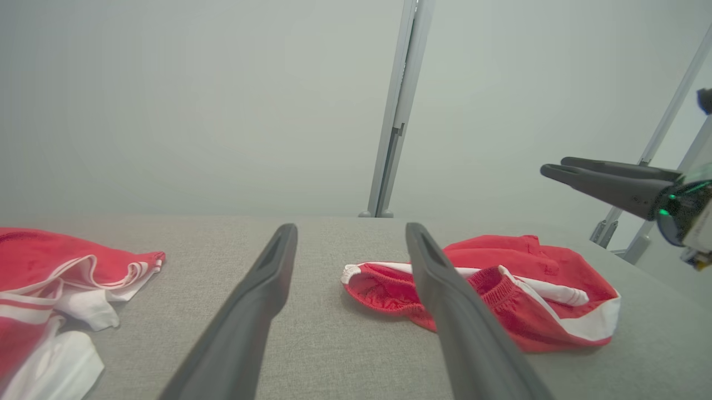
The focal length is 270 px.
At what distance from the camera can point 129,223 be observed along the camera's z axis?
0.393m

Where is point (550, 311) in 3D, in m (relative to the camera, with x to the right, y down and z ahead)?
(0.182, 0.112, 0.257)

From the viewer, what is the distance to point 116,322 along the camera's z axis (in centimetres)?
22.8

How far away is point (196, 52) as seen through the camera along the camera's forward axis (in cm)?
52.4

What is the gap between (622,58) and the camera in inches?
29.52

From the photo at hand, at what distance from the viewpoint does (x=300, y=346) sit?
0.789 ft

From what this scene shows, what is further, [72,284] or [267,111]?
[267,111]

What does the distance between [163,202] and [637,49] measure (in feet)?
4.359

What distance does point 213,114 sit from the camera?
0.579 metres

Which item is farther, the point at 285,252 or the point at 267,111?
the point at 267,111

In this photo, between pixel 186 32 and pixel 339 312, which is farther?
pixel 186 32

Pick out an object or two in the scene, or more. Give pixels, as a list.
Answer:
- crumpled red garment (501, 258)

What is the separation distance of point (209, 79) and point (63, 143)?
1.060 feet

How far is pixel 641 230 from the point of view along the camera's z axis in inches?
35.74

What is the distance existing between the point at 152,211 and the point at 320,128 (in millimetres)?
433

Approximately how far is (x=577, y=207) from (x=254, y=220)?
106.7 centimetres

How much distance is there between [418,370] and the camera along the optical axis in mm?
237

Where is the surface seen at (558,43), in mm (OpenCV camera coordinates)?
(518, -388, 693)
